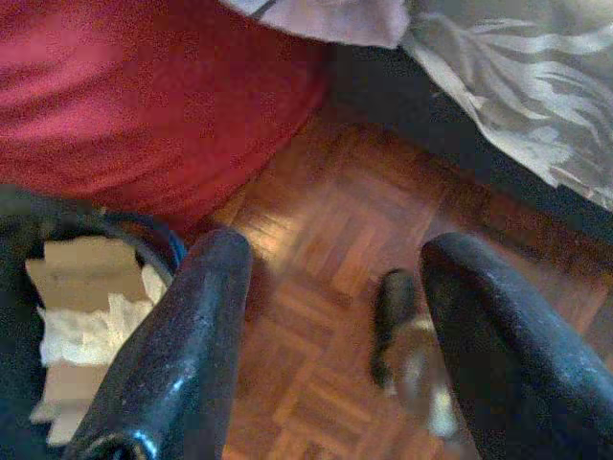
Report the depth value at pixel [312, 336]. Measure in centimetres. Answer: 65.7 cm
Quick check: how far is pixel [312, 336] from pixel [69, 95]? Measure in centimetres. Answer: 50.6 cm
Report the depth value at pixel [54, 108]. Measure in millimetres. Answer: 276 mm
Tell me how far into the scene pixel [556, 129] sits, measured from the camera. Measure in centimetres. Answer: 36.9 cm
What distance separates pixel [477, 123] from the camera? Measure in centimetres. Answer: 40.5 cm
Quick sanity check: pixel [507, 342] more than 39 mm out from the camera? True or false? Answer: true
